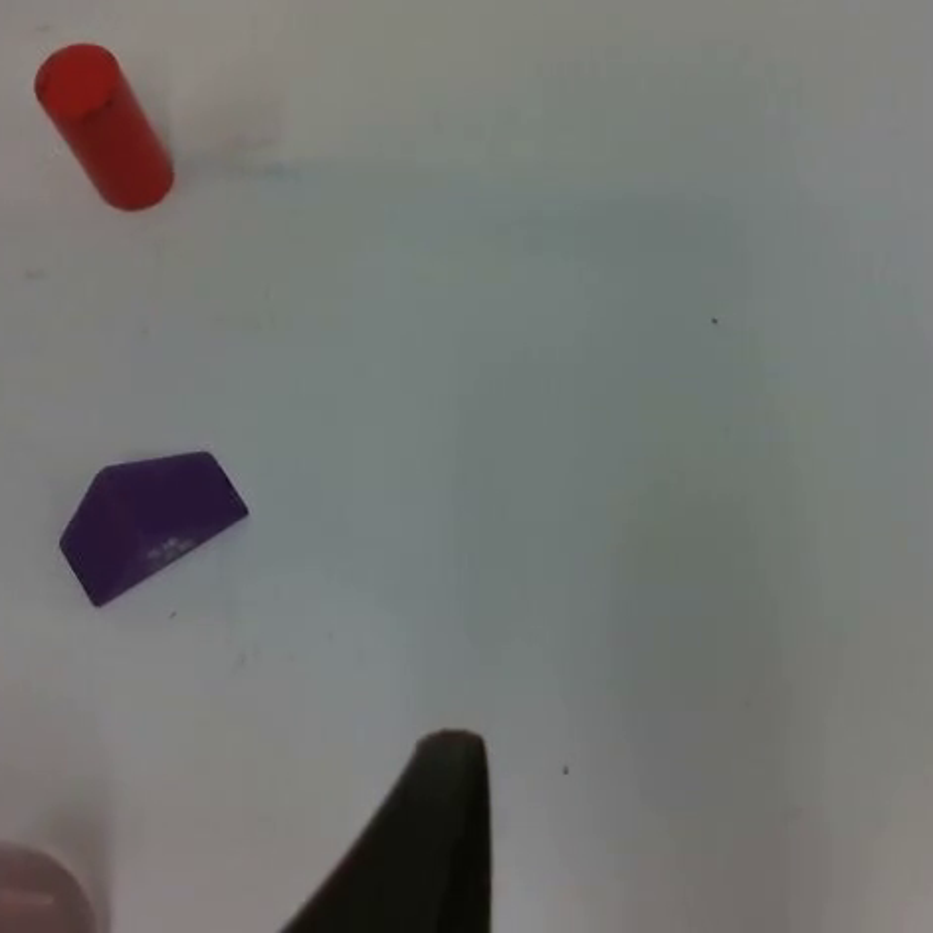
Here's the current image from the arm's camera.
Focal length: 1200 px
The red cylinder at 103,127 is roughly 2.8 centimeters across.
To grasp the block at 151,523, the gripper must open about 3.7 centimeters.
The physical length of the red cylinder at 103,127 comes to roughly 6.3 centimeters.
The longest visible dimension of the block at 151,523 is 5.9 centimeters.
